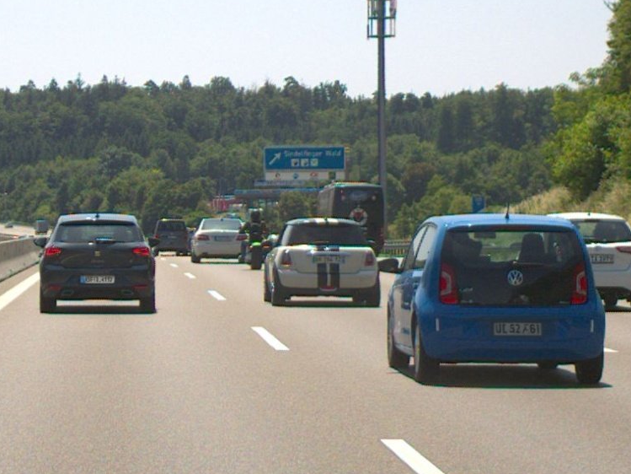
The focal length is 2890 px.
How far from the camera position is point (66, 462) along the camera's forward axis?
56.2ft

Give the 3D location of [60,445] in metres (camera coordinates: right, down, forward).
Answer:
(-1.62, 1.32, 18.24)

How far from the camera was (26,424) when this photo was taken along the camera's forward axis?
20.1 metres

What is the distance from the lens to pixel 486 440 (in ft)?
61.9

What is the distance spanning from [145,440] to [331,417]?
7.94 ft

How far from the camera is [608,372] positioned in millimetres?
23838

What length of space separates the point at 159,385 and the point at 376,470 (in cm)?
799

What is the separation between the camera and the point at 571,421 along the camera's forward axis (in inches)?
821

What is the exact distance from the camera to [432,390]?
23964 millimetres

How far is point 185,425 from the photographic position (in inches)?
794

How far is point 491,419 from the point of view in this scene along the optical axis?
68.5 feet

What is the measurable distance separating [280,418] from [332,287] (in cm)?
2344

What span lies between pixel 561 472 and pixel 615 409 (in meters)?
5.01

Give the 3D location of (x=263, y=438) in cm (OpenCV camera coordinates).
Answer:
(-34, 132, 1916)

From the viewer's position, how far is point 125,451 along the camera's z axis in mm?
17938

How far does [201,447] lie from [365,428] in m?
1.92

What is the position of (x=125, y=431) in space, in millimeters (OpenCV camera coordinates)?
(-1285, 1307, 19507)
